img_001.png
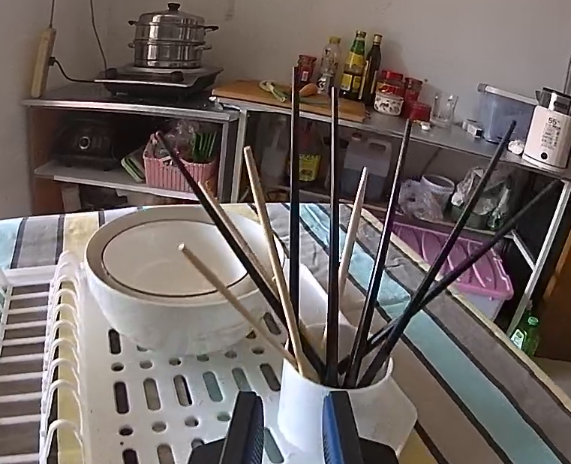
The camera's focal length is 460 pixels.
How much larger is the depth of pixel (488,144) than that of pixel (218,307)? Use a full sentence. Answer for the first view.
The difference in camera distance, pixel (488,144) minus pixel (218,307), is 43.0 inches.
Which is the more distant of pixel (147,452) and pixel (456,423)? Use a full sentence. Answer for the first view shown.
Of the two, pixel (147,452) and pixel (456,423), the farther is pixel (456,423).
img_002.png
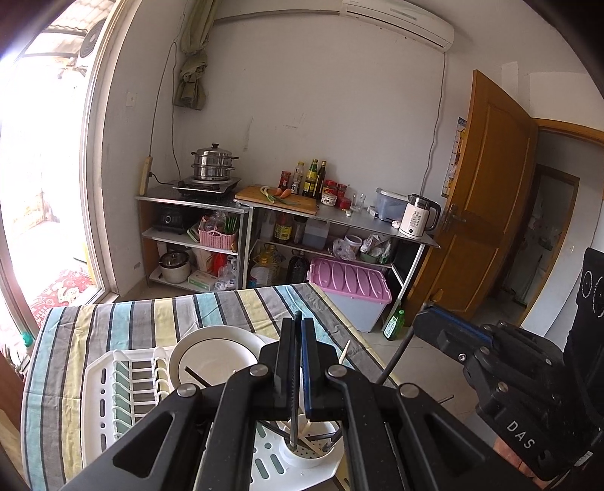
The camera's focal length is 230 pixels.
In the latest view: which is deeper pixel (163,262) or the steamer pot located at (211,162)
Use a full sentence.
Of the two, pixel (163,262) and the steamer pot located at (211,162), the farther is pixel (163,262).
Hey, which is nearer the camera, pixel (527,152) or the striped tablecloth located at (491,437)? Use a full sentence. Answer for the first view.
Between pixel (527,152) and the striped tablecloth located at (491,437), the one closer to the camera is the striped tablecloth located at (491,437).
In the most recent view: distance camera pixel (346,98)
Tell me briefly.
The camera sees pixel (346,98) at a depth of 49.1 inches.
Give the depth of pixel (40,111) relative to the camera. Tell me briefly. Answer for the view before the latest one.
Looking through the camera, pixel (40,111) is about 54.8 inches away.
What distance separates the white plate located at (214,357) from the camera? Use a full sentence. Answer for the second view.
Looking through the camera, the white plate located at (214,357) is about 12.3 inches away.
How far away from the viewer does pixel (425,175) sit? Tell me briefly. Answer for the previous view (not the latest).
Looking through the camera, pixel (425,175) is about 68.0 inches away.
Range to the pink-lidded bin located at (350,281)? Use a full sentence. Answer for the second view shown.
The estimated depth of the pink-lidded bin located at (350,281) from the camera is 57.2 inches.
